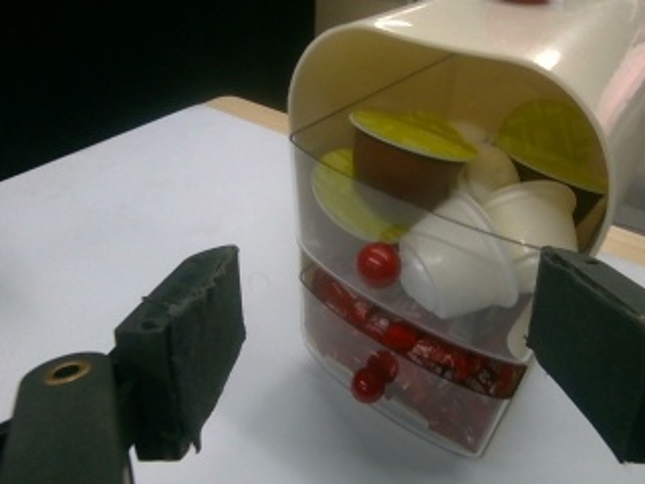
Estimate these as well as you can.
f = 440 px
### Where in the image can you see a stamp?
I can't see the stamp here.

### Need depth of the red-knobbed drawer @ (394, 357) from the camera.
20.9 centimetres

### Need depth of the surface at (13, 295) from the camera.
34.2 centimetres

